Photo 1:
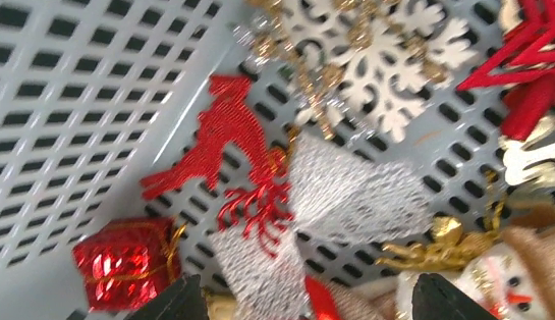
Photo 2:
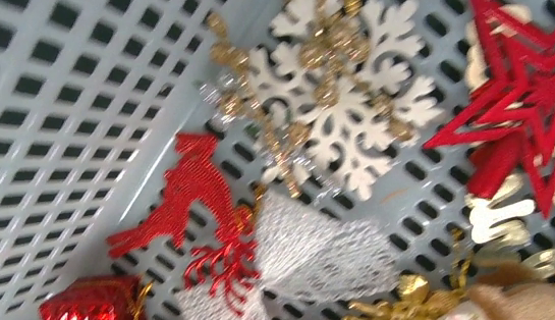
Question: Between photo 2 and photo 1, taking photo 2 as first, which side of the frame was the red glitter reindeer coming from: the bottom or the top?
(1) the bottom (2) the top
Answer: (1) the bottom

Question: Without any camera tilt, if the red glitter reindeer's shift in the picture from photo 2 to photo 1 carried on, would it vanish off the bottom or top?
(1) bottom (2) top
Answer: (2) top

